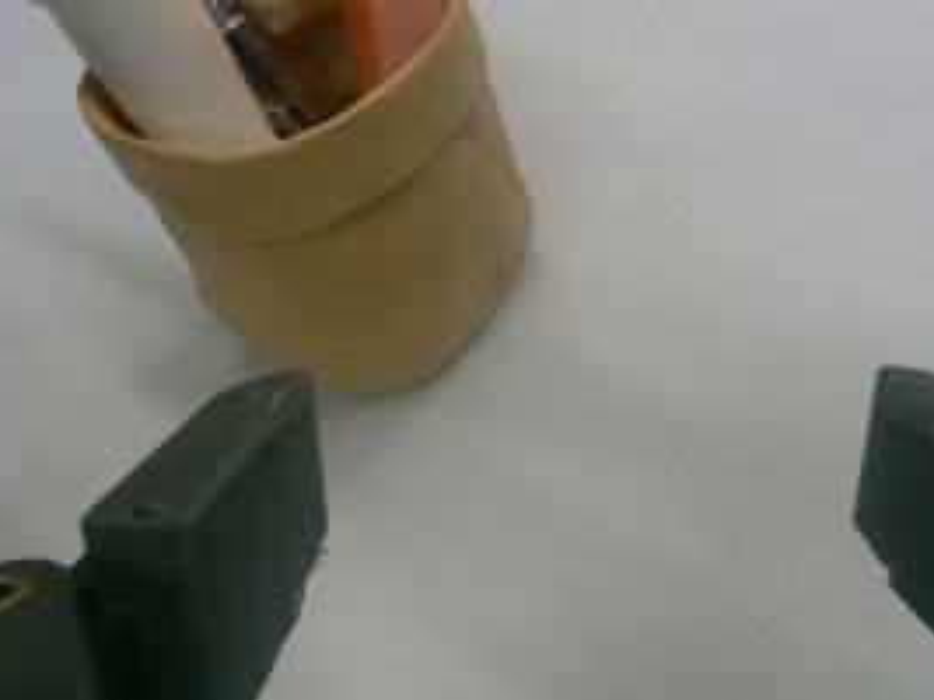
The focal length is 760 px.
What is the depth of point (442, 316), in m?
0.176
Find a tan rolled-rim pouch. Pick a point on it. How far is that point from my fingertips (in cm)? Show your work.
Where the fingertips would meet: pixel (597, 464), depth: about 11.2 cm
Tan rolled-rim pouch: pixel (351, 232), depth: about 14.6 cm
Forward = object depth - fingertip depth = 14.6 - 11.2 = 3.4 cm
Right of the fingertips: about -4.5 cm
Down from the fingertips: about -4.2 cm
Straight-line distance = sqrt(forward^2 + right^2 + down^2) = sqrt(3.4^2 + (-4.5)^2 + (-4.2)^2) = 7.0 cm
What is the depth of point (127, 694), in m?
0.070
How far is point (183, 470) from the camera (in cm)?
7.5
